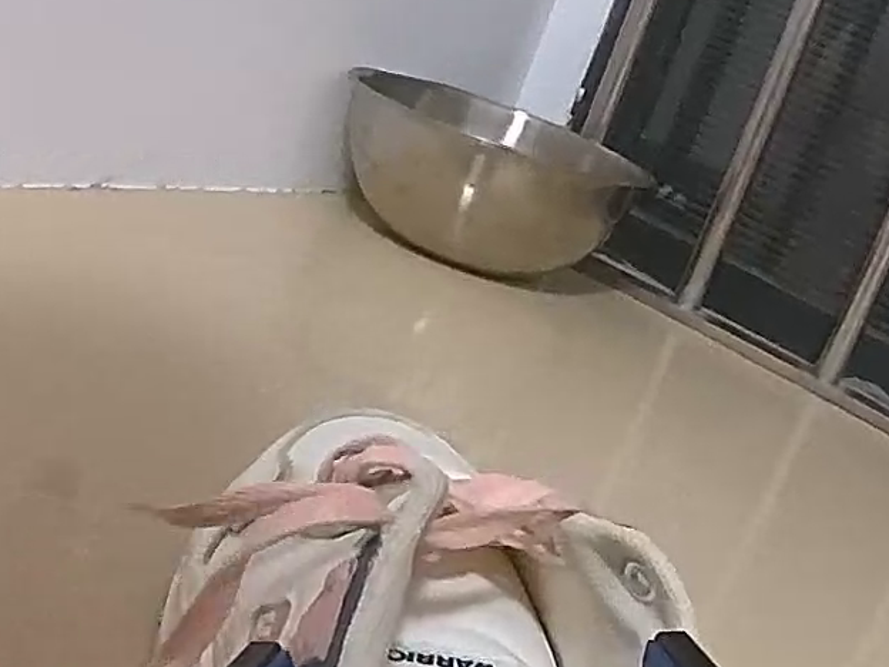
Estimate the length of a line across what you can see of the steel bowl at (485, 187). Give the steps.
True span: about 19.9 cm
Edges: (347, 136), (609, 232)
Apparent span = sqrt((609 - 347)^2 + (232 - 136)^2) = 279 px
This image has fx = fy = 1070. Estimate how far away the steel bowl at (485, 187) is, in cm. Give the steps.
Distance = focal length * true span / apparent span = 1070 * 19.9 / 279 = 76.3 cm
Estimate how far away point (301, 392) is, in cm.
39.0
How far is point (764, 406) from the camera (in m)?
0.632
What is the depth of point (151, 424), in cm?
32.5
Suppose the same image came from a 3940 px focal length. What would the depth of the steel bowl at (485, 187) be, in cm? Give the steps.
Distance = focal length * true span / apparent span = 3940 * 19.9 / 279 = 281.0 cm
